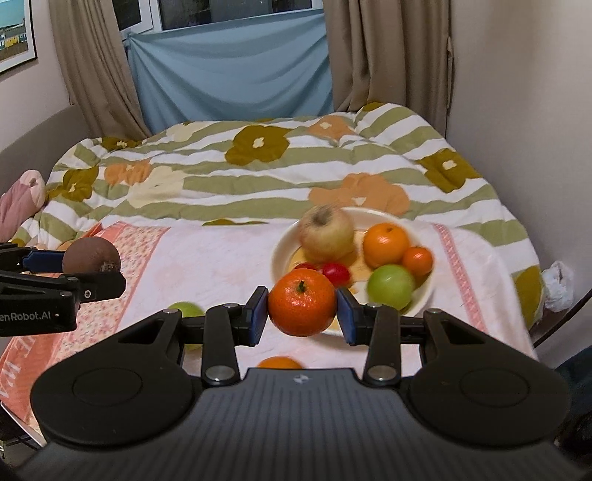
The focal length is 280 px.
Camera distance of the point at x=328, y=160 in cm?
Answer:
About 86.5 cm.
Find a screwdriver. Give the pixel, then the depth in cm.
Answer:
No screwdriver in this image.
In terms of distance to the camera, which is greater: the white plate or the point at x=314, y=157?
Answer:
The point at x=314, y=157.
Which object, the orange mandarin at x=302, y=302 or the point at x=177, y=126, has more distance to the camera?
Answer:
The point at x=177, y=126.
